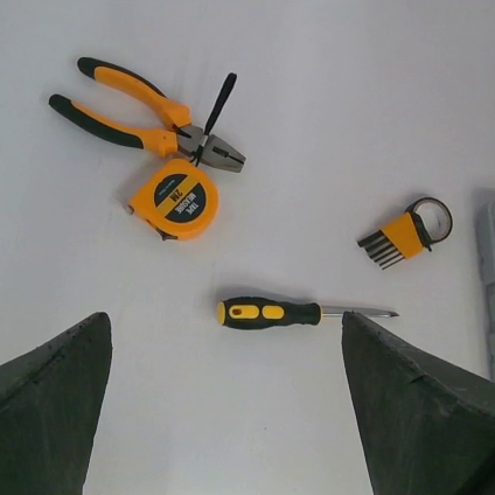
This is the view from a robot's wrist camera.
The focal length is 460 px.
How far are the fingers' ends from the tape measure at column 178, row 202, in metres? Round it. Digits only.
0.22
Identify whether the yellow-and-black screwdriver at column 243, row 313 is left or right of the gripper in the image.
right
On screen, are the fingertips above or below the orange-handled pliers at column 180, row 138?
below
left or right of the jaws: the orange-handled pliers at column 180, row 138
left
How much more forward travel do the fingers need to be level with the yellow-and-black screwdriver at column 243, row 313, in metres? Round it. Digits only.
0.11
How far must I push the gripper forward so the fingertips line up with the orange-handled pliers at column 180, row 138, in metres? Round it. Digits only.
0.24
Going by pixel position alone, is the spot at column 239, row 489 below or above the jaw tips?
below
